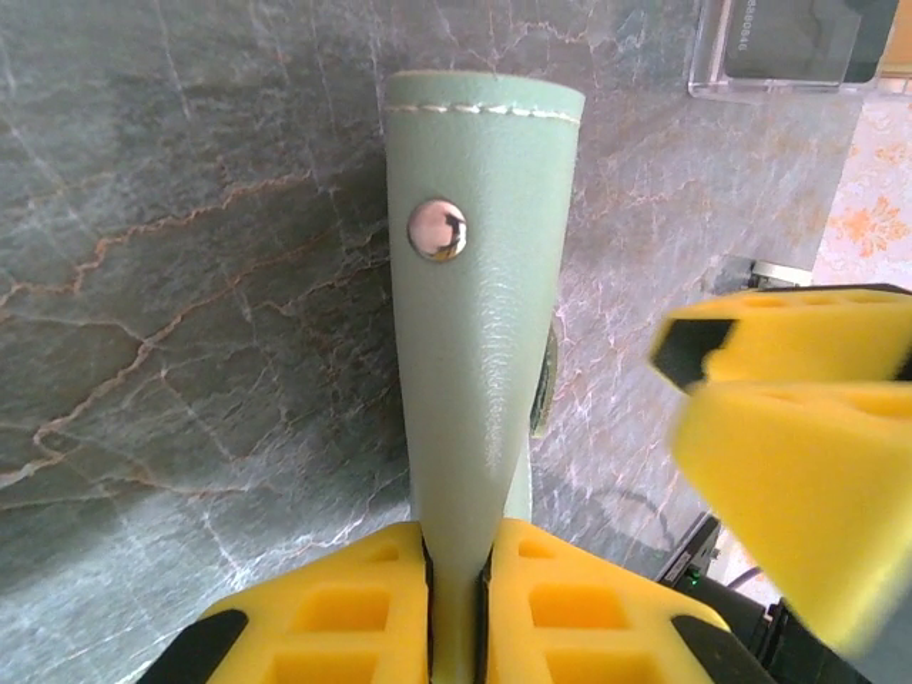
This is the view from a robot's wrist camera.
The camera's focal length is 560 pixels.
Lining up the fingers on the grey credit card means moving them 5.1 inches to the right and 3.2 inches up.
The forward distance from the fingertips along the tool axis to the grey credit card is 6.1 inches.
